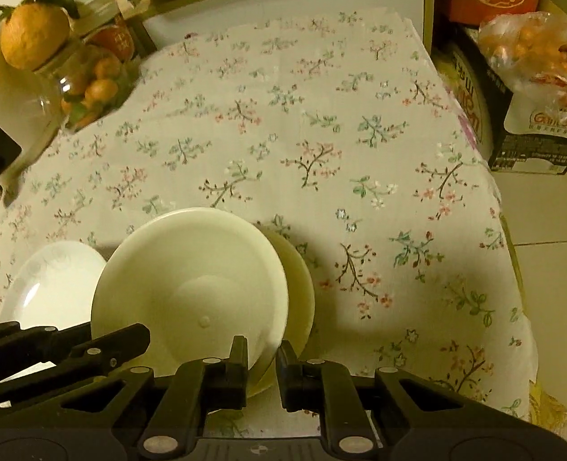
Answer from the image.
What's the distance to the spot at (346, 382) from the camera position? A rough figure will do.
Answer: 8 cm
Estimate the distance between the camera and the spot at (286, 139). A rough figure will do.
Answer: 32 cm
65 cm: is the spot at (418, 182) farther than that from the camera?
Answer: no
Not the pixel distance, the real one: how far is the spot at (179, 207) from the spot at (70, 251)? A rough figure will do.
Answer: 11 cm
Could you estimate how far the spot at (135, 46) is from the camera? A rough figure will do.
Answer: 45 cm
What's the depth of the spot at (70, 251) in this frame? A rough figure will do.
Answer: 25 cm
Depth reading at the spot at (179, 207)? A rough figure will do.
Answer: 31 cm
